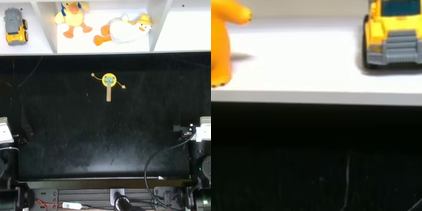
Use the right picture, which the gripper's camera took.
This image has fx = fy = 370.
Depth-wise, the spot at (322, 179) or the spot at (277, 8): which comes first?
Answer:
the spot at (322, 179)
What is the distance between the spot at (283, 54) and the spot at (277, 8), measured point to point in inches?
Answer:
around 4.9 in
what's the real distance the toy truck at (399, 19) to the spot at (322, 179)
Give it in inches.
Answer:
around 6.4 in
How far away from the viewer does the toy truck at (399, 19) sit in inches?
Answer:
around 12.2 in
